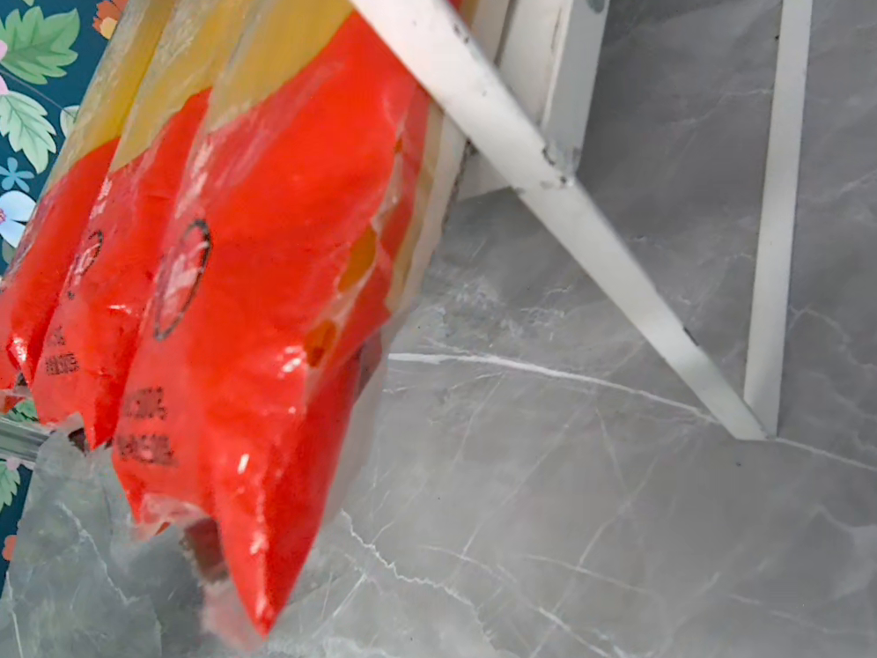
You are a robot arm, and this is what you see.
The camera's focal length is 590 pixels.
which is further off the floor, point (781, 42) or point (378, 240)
It's point (378, 240).
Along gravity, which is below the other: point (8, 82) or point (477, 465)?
It's point (477, 465).
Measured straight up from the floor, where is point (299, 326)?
Its height is 0.183 m.
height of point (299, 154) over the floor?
Its height is 0.188 m.
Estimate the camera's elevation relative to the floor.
It's 0.230 m up.
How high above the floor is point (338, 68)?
Its height is 0.189 m.
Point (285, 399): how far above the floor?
It's 0.181 m up.
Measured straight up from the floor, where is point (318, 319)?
Its height is 0.182 m.
